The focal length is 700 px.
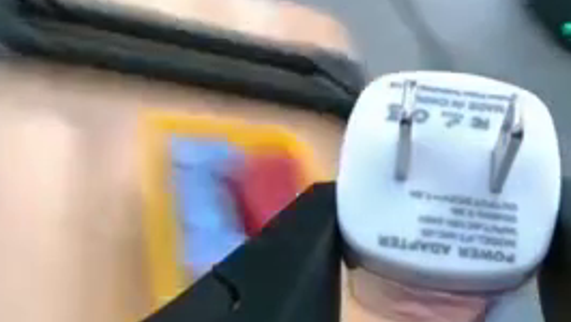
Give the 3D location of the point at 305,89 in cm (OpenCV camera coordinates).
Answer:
(2.1, -6.8, 65.6)

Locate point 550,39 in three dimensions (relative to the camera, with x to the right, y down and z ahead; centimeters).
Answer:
(138.4, -62.9, 344.9)

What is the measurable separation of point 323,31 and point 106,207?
0.37 metres

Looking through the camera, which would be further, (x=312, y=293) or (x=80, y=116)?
(x=80, y=116)

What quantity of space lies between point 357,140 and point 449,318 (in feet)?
0.10

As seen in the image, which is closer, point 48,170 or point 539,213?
point 539,213

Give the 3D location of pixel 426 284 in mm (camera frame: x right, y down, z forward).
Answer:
(18, 16, 89)

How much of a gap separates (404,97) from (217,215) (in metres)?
0.35

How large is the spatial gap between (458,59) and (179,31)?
2.40 m

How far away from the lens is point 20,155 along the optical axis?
49.9 centimetres

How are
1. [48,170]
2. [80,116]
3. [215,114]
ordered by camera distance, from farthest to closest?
[215,114] → [80,116] → [48,170]

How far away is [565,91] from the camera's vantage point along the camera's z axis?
303.9cm

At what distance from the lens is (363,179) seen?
0.09 m

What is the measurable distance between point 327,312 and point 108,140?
1.549 feet

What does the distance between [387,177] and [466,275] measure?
1.7cm

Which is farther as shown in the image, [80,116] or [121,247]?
[80,116]

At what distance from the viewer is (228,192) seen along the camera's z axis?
45.5 cm

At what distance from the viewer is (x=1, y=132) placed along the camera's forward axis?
508 millimetres

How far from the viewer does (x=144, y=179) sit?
522 mm

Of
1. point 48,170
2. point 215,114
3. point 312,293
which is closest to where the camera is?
point 312,293

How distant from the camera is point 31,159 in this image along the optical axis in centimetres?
49.9

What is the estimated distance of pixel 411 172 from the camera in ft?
0.30

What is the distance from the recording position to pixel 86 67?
1.930 ft
